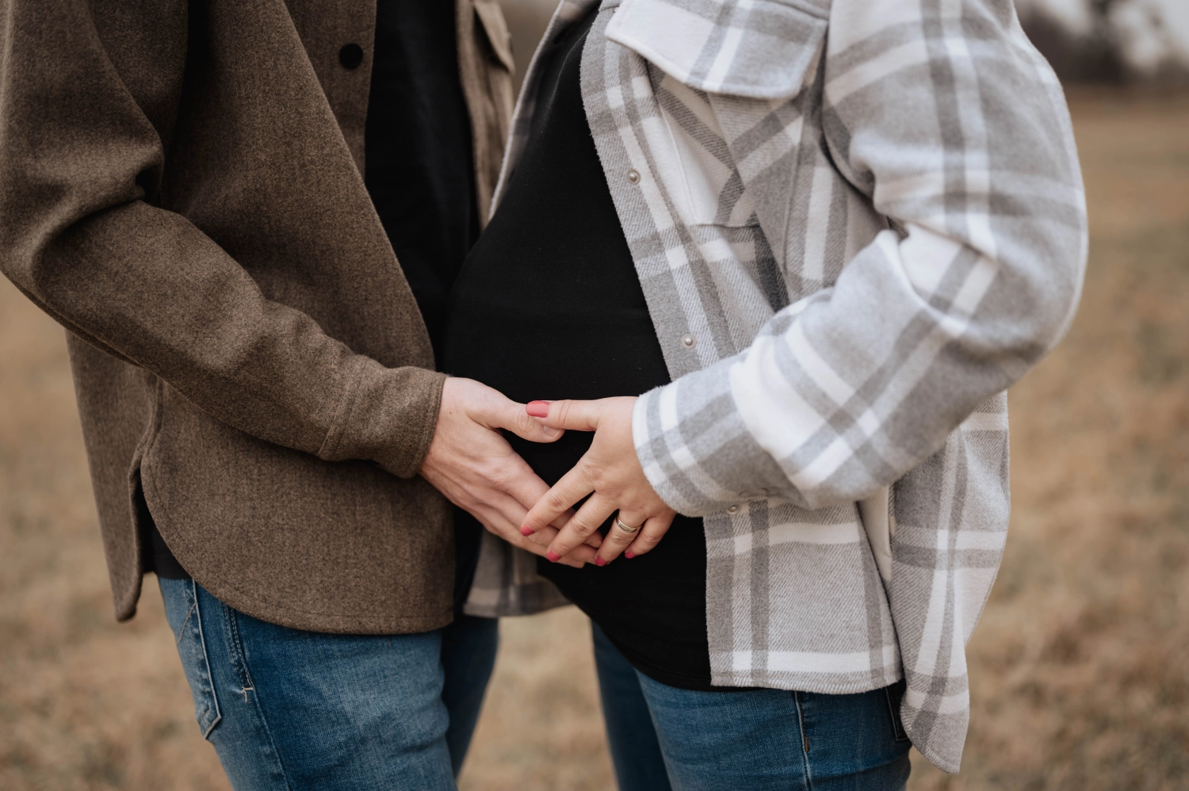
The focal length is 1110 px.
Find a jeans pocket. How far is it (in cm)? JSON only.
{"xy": [192, 648], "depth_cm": 85.3}
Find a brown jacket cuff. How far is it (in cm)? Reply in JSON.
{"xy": [387, 417], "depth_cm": 82.8}
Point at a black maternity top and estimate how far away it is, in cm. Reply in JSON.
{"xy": [578, 346], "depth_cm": 82.8}
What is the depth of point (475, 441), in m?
0.843
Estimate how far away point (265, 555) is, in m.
0.842
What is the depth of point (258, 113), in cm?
81.5
